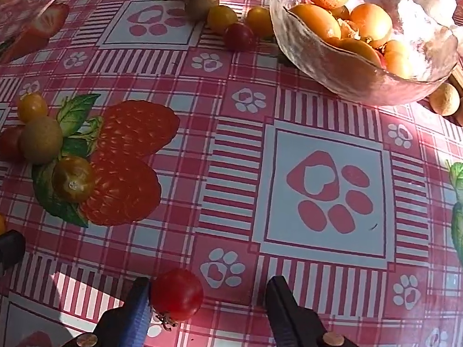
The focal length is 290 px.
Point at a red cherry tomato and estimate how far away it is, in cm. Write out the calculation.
Location: (175, 290)
Opposite edges: (165, 272), (187, 319)
Apparent size = √((187 - 165)² + (319 - 272)²) = 52 px
Physical size ≈ 2.2 cm
Distance = focal length × physical size / apparent size = 290 × 2.2 / 52 = 12.3 cm
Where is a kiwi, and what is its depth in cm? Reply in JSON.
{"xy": [42, 138], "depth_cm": 13.2}
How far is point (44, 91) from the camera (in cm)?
16.8
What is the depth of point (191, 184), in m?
0.142
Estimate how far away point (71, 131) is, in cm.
15.6
